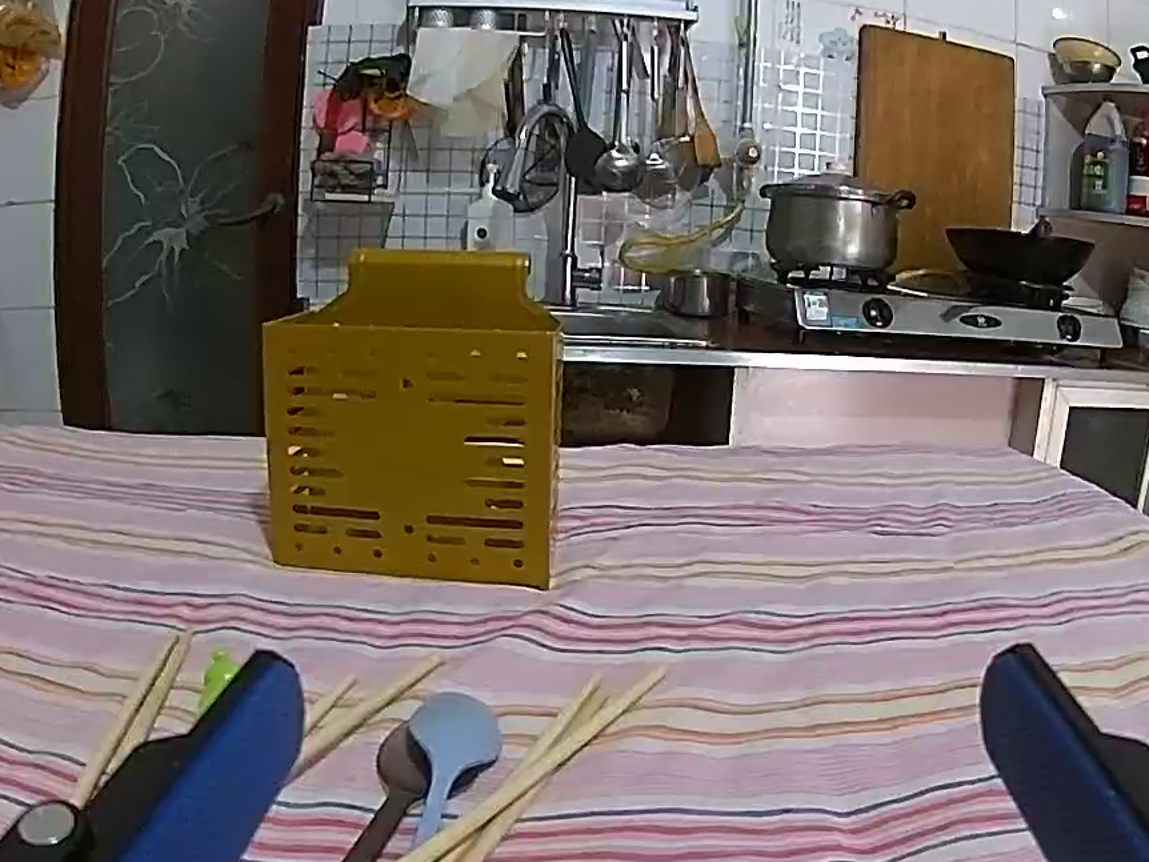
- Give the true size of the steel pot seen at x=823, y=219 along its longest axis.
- Best guess, 23.5 cm.
